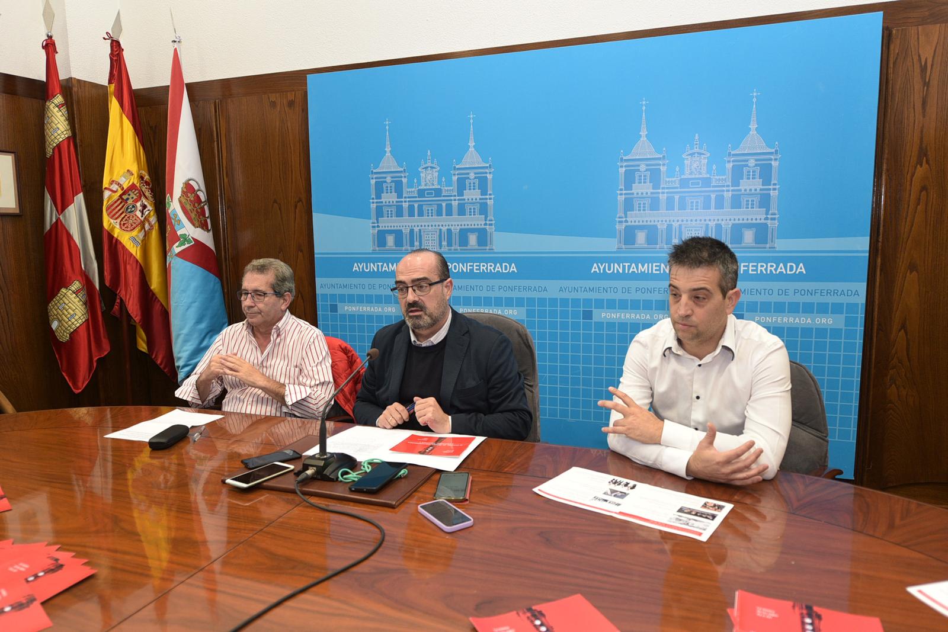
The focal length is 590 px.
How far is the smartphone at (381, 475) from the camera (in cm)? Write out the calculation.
Edges: (356, 492), (400, 462)
True size across the view ~ 12.0 cm
Size in pixels = sqrt((400 - 356)**2 + (492 - 462)**2) = 53 px
Depth = focal length * true size / size in pixels = 590 * 12.0 / 53 = 133.6 cm
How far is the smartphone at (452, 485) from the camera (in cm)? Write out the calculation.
Edges: (436, 487), (470, 487)
True size across the view ~ 7.6 cm
Size in pixels = 470 - 436 = 34 px
Depth = focal length * true size / size in pixels = 590 * 7.6 / 34 = 131.9 cm
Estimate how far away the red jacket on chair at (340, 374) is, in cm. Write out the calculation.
Edges: (340, 339), (353, 418)
True size across the view ~ 34.7 cm
Size in pixels = sqrt((353 - 340)**2 + (418 - 339)**2) = 80 px
Depth = focal length * true size / size in pixels = 590 * 34.7 / 80 = 255.9 cm
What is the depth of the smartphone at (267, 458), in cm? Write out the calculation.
Edges: (242, 464), (299, 452)
True size across the view ~ 14.7 cm
Size in pixels = sqrt((299 - 242)**2 + (464 - 452)**2) = 58 px
Depth = focal length * true size / size in pixels = 590 * 14.7 / 58 = 149.5 cm
